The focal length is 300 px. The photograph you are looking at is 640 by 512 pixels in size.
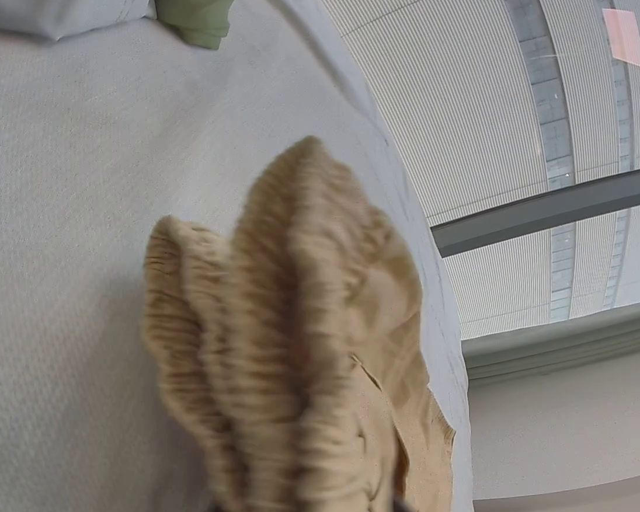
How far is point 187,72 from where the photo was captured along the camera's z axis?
0.15m

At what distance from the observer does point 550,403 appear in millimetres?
1461

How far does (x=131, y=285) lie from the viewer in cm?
8.8

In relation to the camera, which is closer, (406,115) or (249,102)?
(249,102)

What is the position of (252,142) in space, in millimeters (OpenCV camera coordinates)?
(-41, -71, 186)

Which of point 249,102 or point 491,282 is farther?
point 491,282

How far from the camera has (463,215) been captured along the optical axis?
4.574 ft

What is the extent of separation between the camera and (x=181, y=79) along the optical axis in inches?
5.78

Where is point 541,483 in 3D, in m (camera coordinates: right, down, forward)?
(1.322, 1.212, 1.183)

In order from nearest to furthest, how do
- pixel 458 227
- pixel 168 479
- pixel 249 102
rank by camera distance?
pixel 168 479 → pixel 249 102 → pixel 458 227

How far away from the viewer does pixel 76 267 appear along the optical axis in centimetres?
7.4

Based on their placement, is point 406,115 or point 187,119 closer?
point 187,119

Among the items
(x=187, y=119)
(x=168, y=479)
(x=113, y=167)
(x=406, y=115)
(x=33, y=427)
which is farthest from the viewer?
(x=406, y=115)

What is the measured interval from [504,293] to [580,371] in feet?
2.71

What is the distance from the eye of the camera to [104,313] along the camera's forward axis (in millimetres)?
77

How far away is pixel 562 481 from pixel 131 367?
2150mm

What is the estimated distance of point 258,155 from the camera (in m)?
0.19

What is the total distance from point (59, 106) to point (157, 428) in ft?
0.38

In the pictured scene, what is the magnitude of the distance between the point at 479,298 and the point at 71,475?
178.7 centimetres

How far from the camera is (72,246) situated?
0.08m

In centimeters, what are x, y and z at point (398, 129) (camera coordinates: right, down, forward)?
(31.0, -51.3, 119.4)

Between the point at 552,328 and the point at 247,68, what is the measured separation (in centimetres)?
192.6

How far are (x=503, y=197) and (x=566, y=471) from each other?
1.56m
